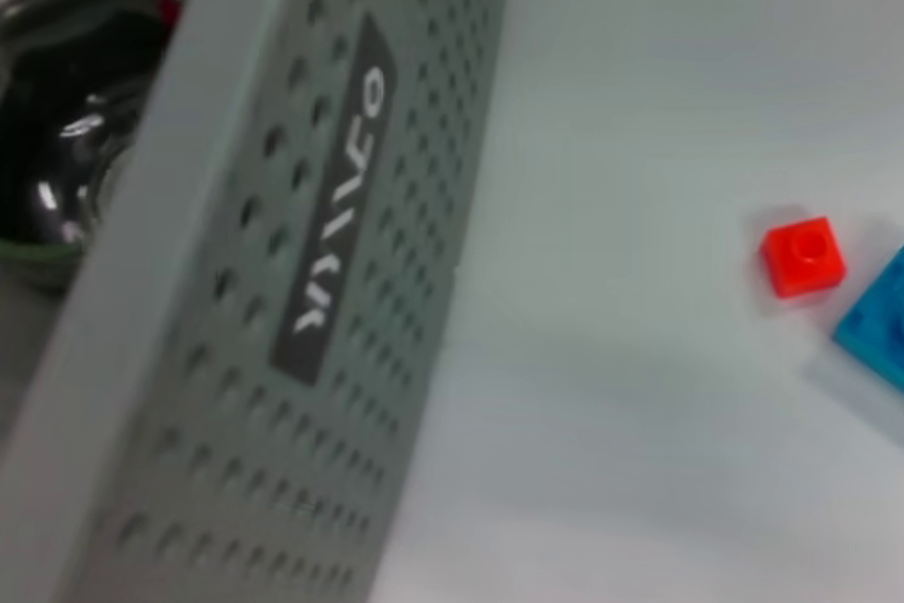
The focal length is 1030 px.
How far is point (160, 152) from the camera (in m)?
0.107
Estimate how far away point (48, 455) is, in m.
0.096
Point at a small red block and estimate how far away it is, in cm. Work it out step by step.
Pixel: (804, 259)
Edges: (769, 268), (837, 247)
Size in the image = √((837 - 769)² + (268 - 247)²) = 71 px
Physical size ≈ 1.7 cm
Depth = focal length · physical size / size in the image = 1030 · 1.7 / 71 = 24.7 cm
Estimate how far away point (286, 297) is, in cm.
14.8
